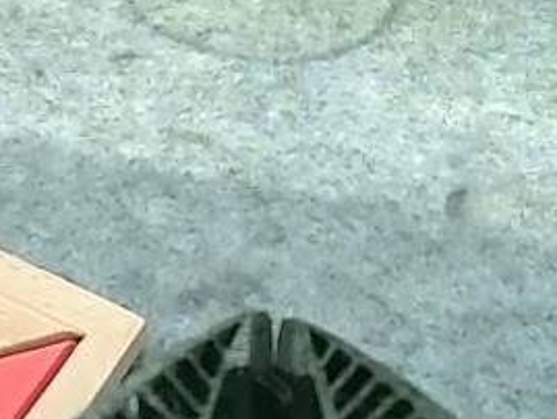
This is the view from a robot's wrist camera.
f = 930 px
Tell me how much more distant point 121,63 is than point 502,272. [cm] Use a full sentence.
=> The offset in depth of point 121,63 relative to point 502,272 is 3.7 cm.
If you measured from the camera, would point 336,23 or point 195,218 be closer? Use a full sentence.
=> Comparing how far point 336,23 and point 195,218 are from the camera, the nearer is point 195,218.
Point 104,357 — depth (cm)? Tell me briefly.
=> Point 104,357 is at a depth of 19.9 cm.
what is distance between point 195,218 and point 502,272
[cm] Use a full sentence.
=> The segment joining point 195,218 and point 502,272 has a length of 7.7 cm.
distance camera point 237,44
[cm] Tell me briefly.
=> Point 237,44 lies at roughly 27.4 cm from the camera.
